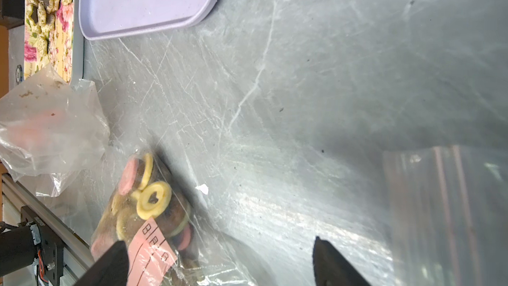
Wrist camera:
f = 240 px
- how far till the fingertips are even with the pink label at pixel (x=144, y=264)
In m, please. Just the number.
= 0.052
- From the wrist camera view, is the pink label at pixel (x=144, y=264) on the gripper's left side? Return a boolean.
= True
